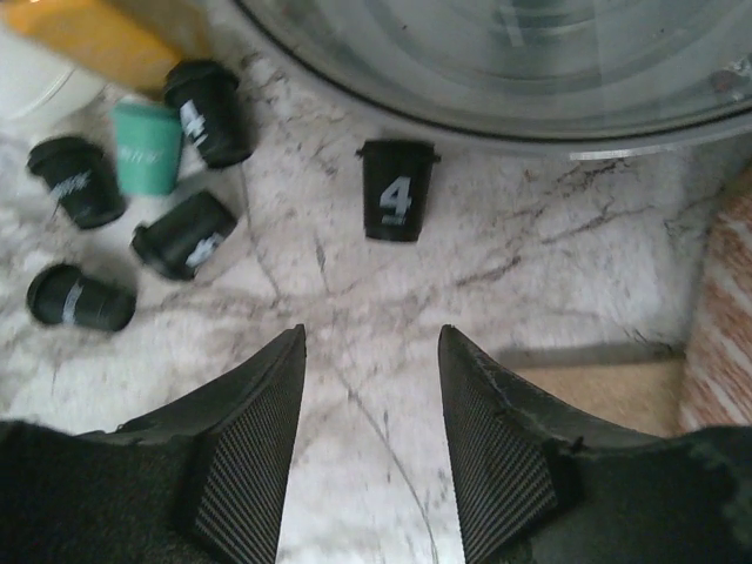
Which of the striped towel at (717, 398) and the small orange bottle sits nearer to my fingertips?
A: the small orange bottle
B: the striped towel
B
